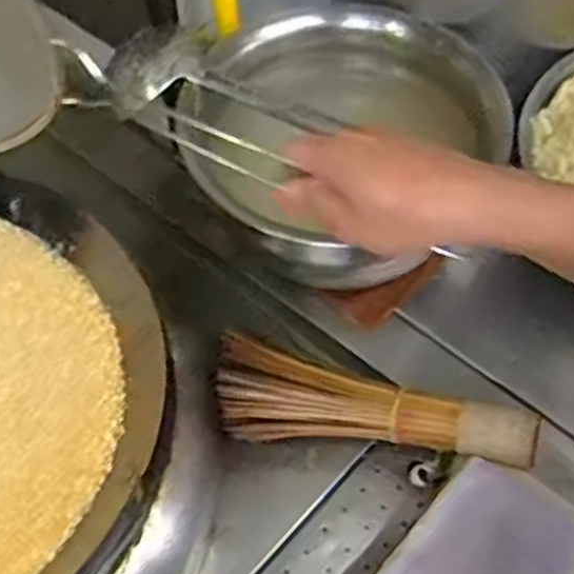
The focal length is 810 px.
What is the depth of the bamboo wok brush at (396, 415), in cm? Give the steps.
Edge pixels: (216, 378), (534, 463)
True size across the line of sight: about 28.9 cm
Size in the image = sqrt((534 - 216)^2 + (463 - 378)^2) = 329 px
Distance from the camera = focal length * true size / size in the image = 810 * 28.9 / 329 = 71.2 cm
